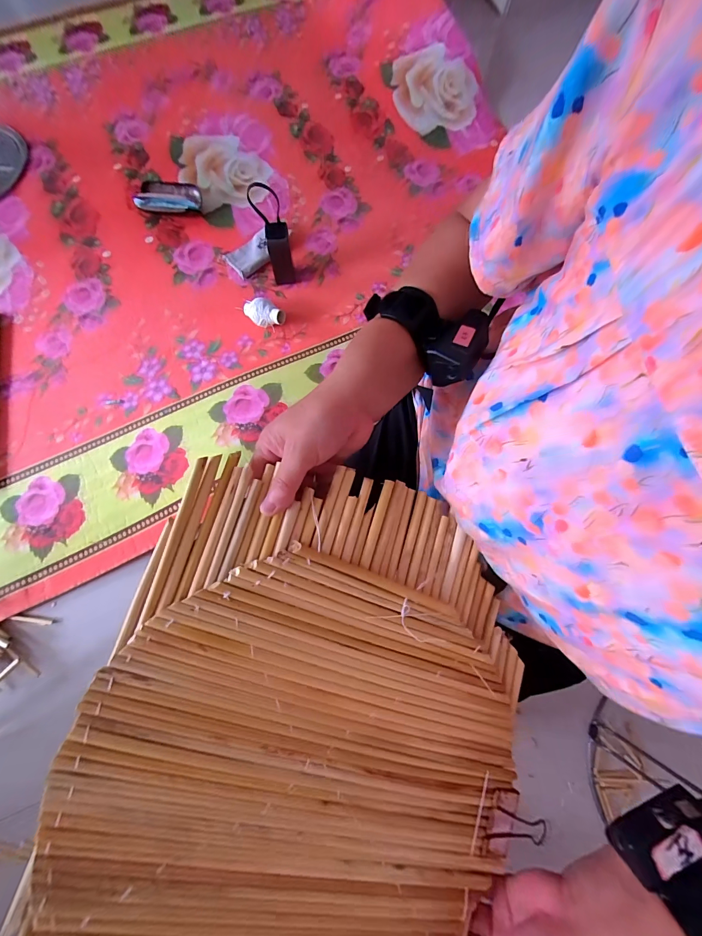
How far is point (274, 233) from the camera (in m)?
0.724
